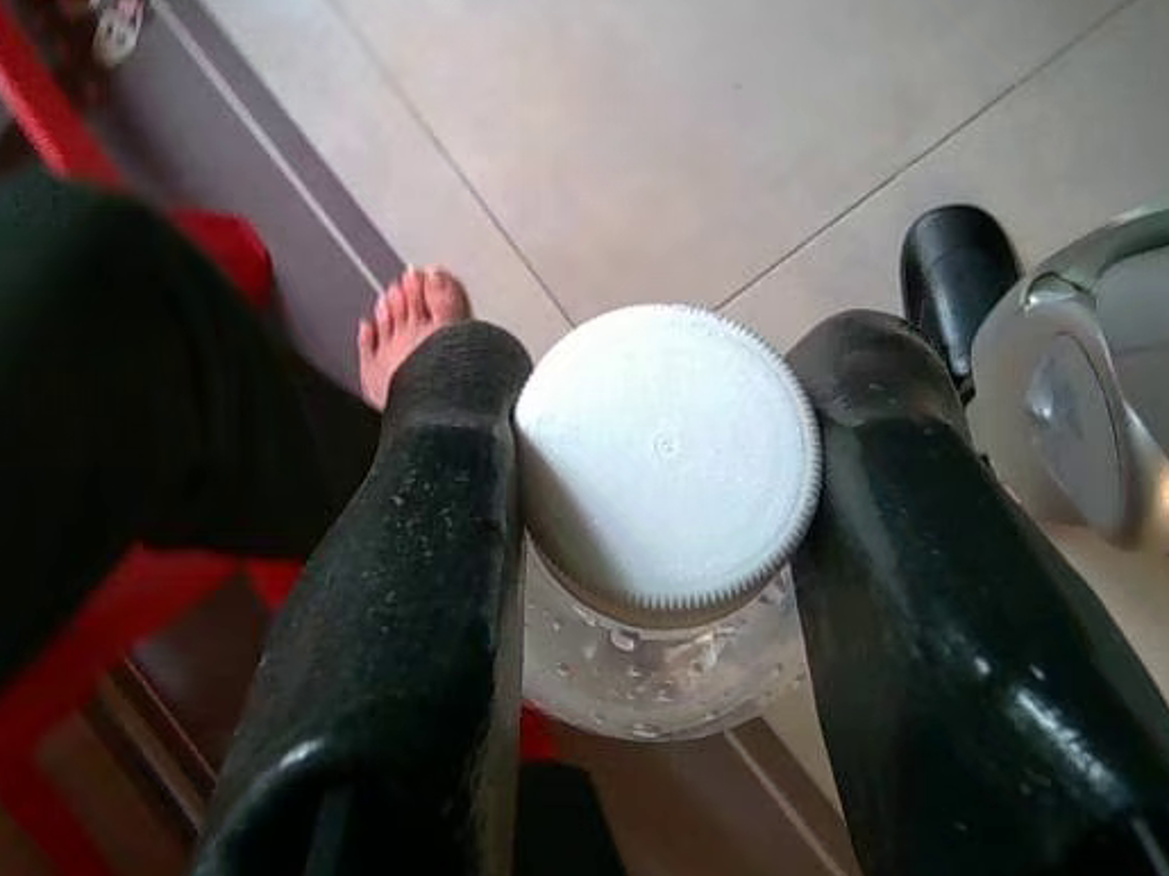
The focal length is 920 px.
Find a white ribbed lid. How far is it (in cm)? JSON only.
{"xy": [666, 427], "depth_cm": 8.1}
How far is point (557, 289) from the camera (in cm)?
69.4
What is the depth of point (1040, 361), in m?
0.315
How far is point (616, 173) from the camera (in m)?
0.667
